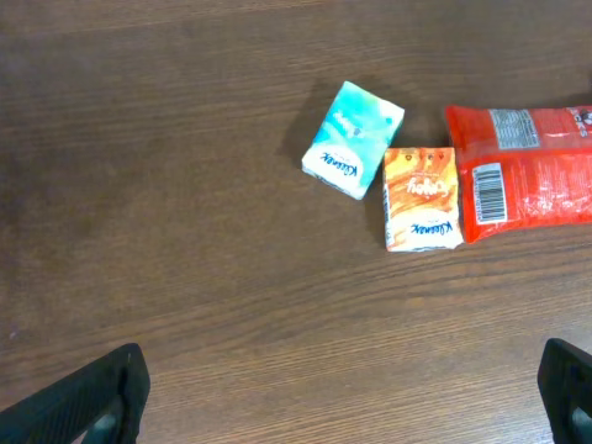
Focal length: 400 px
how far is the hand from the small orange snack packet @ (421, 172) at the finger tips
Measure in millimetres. 219 millimetres
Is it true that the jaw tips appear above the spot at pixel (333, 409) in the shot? yes
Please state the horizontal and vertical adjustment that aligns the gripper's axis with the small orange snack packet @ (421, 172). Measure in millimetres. right 55 millimetres, then down 24 millimetres
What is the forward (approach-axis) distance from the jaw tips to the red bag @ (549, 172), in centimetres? 21.1 centimetres
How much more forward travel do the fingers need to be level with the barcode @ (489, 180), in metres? 0.206 metres
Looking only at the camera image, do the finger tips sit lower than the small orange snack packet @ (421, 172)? yes
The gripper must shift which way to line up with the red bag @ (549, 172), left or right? right
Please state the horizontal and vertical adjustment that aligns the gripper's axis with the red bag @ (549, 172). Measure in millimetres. right 150 millimetres, then down 24 millimetres
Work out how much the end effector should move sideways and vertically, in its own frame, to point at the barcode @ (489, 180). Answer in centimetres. right 10.5 centimetres, then down 2.9 centimetres
